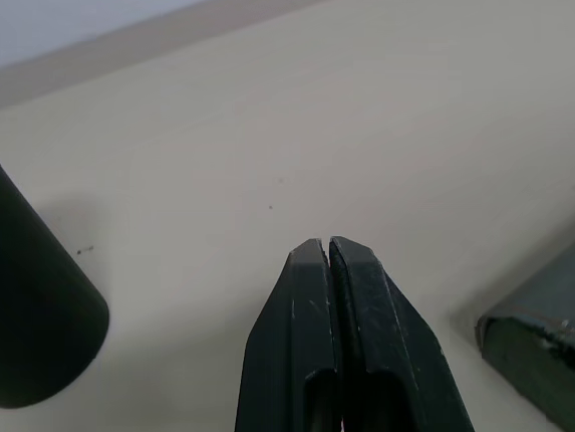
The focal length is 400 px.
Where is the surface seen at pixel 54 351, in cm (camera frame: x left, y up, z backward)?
(9.2, -5.4, -15.5)

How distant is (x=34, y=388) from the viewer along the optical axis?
0.156 meters

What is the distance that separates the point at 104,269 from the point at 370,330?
17.0cm

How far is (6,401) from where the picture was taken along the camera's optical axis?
15.6 cm

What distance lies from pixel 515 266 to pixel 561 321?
0.029 meters

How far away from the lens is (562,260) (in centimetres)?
14.3

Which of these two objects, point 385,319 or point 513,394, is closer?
point 385,319

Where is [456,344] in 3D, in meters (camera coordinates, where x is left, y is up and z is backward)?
(-0.056, -0.043, -0.131)

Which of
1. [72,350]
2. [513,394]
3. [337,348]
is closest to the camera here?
[337,348]

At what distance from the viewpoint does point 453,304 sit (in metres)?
0.141

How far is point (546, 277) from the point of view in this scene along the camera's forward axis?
5.47 inches

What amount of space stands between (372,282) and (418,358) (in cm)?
1.6

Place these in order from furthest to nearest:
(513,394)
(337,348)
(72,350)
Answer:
(72,350), (513,394), (337,348)

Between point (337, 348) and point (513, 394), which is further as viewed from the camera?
point (513, 394)

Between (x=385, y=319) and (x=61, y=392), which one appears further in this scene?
(x=61, y=392)

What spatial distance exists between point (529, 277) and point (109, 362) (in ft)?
0.537

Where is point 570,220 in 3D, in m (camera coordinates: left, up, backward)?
(-0.114, -0.002, -0.157)

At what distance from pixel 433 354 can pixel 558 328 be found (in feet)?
0.263

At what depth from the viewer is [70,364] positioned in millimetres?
161

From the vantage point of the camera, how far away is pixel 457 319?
0.137 m

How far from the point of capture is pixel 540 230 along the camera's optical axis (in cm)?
15.6

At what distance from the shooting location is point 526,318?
0.122 meters

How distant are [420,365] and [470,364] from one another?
0.080 meters
